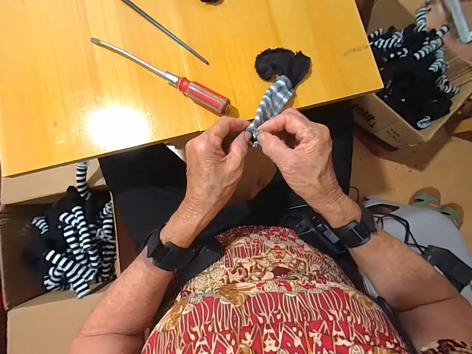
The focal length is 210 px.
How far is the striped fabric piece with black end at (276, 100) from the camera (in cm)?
30.3
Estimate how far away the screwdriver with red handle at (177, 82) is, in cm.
31.8
